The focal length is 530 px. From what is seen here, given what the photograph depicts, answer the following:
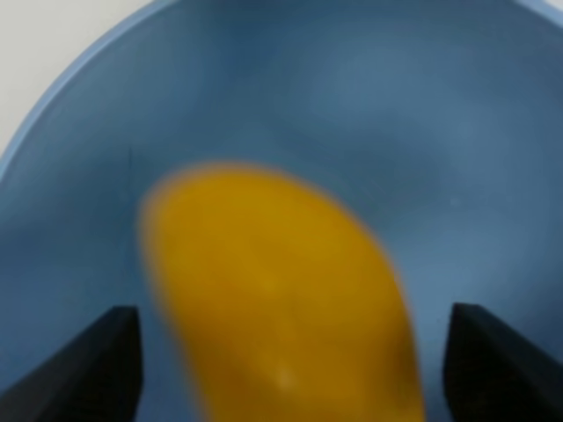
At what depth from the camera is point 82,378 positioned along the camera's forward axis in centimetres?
9.4

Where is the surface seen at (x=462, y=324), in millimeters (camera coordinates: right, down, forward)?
(41, 25, 119)

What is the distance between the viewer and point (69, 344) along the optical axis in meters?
0.098

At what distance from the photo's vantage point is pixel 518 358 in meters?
0.095

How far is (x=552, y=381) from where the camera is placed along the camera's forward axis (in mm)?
87

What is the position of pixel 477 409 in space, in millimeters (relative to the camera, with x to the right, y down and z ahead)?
(41, 40, 111)

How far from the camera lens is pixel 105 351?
0.342 feet

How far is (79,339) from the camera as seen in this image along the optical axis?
0.326 ft

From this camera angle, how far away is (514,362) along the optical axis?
0.096 meters

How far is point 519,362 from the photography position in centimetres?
9.5

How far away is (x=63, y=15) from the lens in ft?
0.662
